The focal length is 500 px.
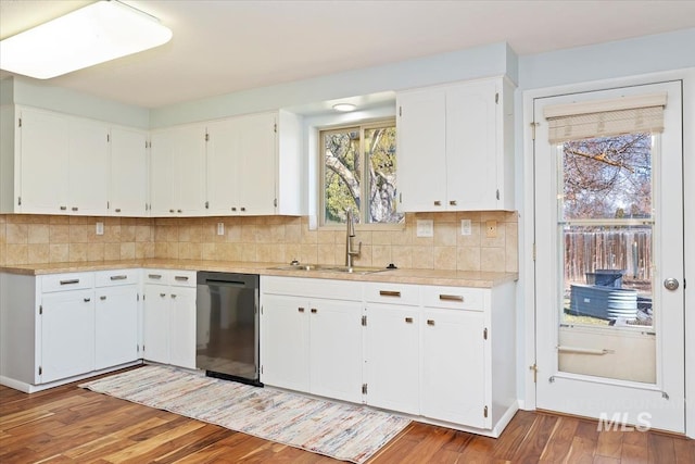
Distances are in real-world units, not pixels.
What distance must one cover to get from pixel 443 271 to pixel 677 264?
4.55ft

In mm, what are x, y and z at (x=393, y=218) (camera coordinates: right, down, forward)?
(365, -103, 3936)

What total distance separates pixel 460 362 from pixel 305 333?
1105mm

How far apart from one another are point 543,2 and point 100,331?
12.8 ft

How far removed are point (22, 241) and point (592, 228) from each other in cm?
438

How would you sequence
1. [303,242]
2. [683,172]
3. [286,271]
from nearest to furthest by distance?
[683,172], [286,271], [303,242]

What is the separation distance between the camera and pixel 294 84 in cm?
390

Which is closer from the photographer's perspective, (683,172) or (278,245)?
(683,172)

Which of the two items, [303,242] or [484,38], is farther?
[303,242]

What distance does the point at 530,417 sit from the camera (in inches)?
125

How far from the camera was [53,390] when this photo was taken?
3693mm

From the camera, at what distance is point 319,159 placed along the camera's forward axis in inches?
171

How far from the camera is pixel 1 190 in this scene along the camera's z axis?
3873mm

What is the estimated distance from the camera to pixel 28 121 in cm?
384

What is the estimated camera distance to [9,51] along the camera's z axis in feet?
9.61

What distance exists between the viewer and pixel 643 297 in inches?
120

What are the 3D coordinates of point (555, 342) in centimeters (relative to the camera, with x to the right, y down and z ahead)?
(137, 73, 328)

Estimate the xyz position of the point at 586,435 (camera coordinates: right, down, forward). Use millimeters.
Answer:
(1396, 1184, 2898)

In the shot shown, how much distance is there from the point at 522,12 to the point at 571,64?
746 mm

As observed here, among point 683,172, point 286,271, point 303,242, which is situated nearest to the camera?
point 683,172

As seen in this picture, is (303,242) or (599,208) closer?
(599,208)

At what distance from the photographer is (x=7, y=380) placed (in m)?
3.83

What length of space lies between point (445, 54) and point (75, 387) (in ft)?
11.9
